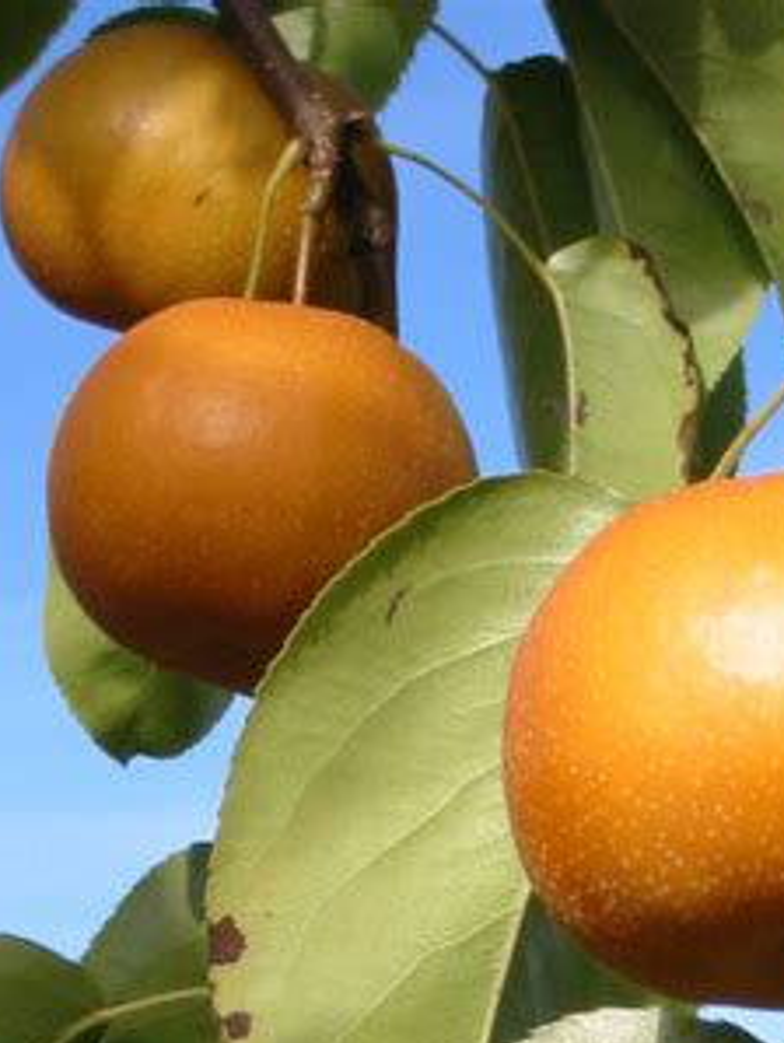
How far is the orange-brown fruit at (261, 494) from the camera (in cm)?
71.8
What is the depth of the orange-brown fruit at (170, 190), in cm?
79.6
